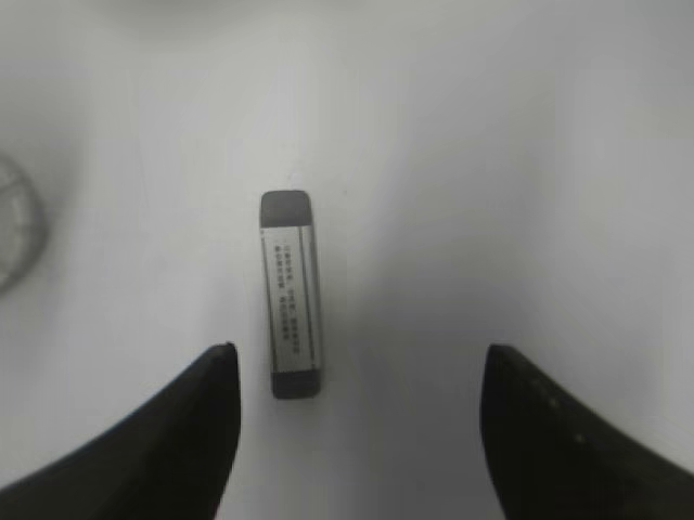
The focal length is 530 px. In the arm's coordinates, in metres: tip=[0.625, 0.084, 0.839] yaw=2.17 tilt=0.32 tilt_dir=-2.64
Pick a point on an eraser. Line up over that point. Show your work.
Eraser: pixel (291, 295)
Spot straight below the gripper: (350, 340)
Gap right in the picture ≈ -0.019 m
Gap up in the picture ≈ 0.017 m
Picture right, in the arm's axes = (cos(yaw), sin(yaw)) = (cos(2.17), sin(2.17)) = (-0.564, 0.826)
Picture up, in the arm's axes = (-sin(yaw), cos(yaw)) = (-0.826, -0.564)
Move = gap right × picture right + gap up × picture up = -0.019 × (-0.564, 0.826) + 0.017 × (-0.826, -0.564) = (-0.003, -0.025) m
New position = tip + move = (0.625, 0.084) + (-0.003, -0.025) = (0.622, 0.059) m
Distance to move = √((-0.003)² + (-0.025)²) = 0.025 m
Lined up to begin with (within 0.02 m)? 0.025 ≥ 0.02, so no
